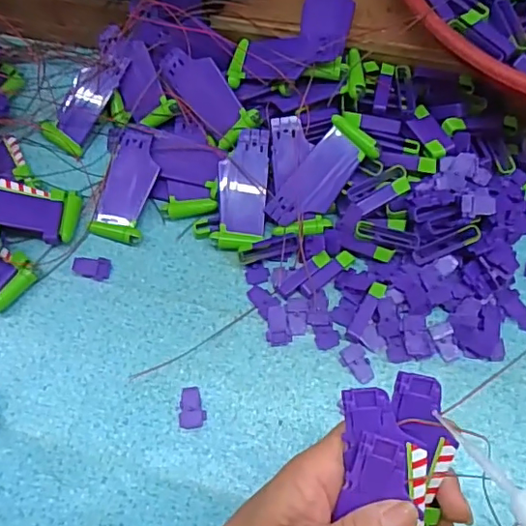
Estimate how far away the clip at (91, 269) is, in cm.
40.1
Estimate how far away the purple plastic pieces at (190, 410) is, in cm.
36.1
